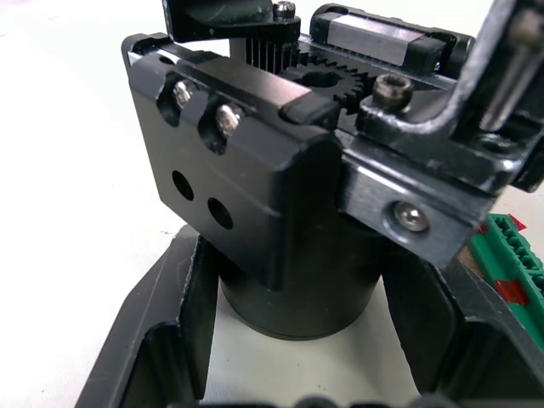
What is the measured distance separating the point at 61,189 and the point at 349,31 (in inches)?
4.40

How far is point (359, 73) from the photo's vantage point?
0.218ft

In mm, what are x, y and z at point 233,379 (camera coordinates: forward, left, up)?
(85, 10, -45)

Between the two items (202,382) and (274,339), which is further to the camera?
(274,339)

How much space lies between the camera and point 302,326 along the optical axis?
0.264 ft

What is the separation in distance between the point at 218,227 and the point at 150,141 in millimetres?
21

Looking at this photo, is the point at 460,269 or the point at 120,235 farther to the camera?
the point at 120,235

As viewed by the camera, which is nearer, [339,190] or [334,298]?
[339,190]

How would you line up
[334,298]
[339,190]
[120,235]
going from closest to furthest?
[339,190], [334,298], [120,235]

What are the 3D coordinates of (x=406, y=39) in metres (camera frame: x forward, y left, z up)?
(0.066, -0.026, 0.032)

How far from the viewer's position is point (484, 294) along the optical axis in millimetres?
62

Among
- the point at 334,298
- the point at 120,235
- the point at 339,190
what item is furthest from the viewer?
the point at 120,235

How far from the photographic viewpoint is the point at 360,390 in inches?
3.29

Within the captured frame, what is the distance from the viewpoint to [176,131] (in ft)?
0.190

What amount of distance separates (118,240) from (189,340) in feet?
0.197

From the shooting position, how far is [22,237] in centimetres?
10.8

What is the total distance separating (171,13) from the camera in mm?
68

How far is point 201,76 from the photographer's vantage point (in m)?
0.057

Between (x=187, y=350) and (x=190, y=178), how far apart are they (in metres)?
0.031

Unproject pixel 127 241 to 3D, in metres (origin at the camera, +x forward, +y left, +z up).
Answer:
(0.109, 0.047, -0.013)

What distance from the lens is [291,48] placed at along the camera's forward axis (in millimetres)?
72
